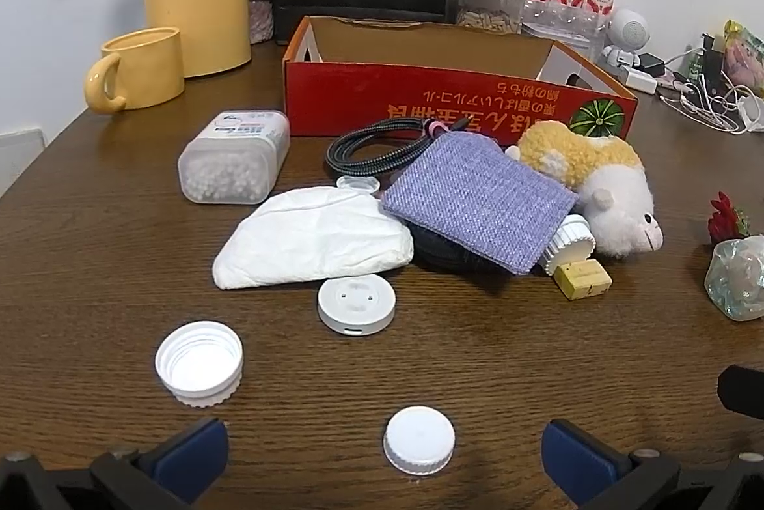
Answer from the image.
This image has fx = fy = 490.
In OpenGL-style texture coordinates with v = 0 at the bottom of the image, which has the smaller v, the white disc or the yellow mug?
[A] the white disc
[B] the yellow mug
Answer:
[A] the white disc
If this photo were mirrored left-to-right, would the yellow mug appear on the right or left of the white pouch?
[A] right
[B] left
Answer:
[A] right
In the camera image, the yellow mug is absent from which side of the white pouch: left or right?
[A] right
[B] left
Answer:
[A] right
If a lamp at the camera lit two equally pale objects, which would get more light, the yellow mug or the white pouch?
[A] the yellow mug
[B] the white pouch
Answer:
[B] the white pouch
